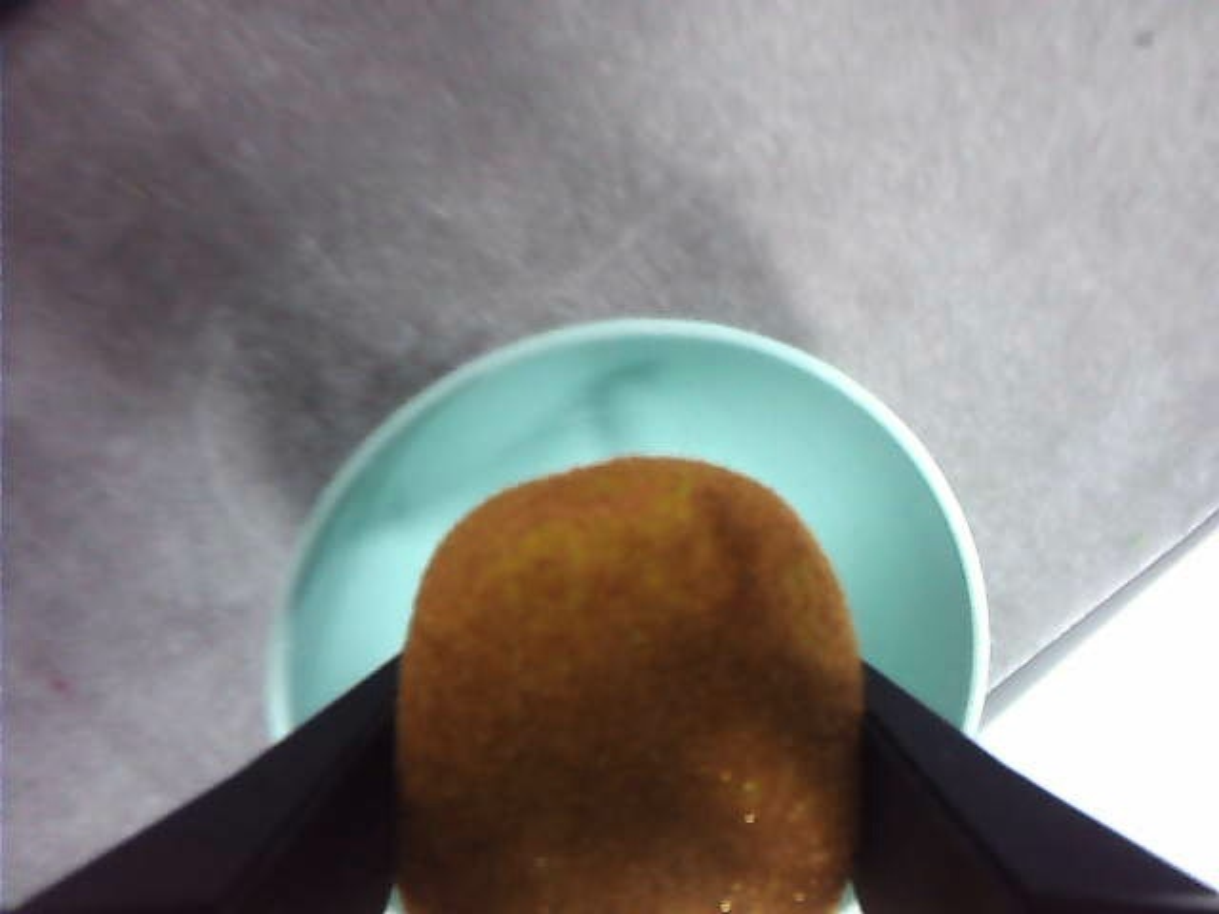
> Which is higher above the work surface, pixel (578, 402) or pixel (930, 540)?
pixel (930, 540)
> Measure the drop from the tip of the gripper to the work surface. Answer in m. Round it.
0.08 metres
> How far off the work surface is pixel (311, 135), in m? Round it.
0.00 metres
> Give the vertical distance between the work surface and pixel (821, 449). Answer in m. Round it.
0.04 metres
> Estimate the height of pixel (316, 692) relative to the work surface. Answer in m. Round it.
0.05 metres
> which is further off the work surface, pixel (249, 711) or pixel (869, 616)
pixel (869, 616)
